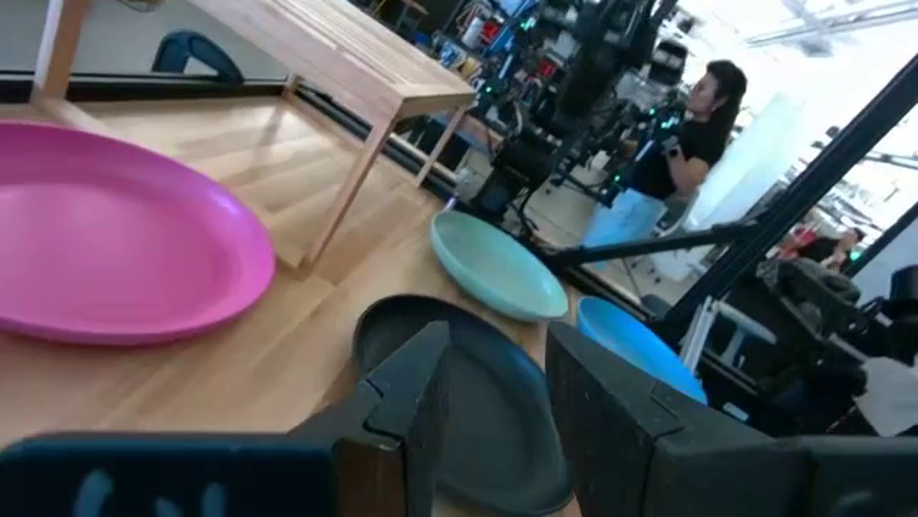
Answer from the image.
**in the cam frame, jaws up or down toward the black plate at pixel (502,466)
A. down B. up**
A. down

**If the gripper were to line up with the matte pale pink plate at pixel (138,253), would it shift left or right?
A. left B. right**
A. left

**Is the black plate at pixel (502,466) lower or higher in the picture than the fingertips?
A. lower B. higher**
A. lower

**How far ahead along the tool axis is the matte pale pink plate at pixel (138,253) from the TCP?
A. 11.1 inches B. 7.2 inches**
B. 7.2 inches

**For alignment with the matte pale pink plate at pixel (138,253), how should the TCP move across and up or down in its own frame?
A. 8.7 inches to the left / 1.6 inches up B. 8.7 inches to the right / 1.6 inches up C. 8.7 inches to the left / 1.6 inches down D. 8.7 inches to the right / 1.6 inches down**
C. 8.7 inches to the left / 1.6 inches down

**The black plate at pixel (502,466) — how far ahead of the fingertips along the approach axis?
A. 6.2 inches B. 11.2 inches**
A. 6.2 inches

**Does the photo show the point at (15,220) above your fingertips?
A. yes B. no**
A. yes

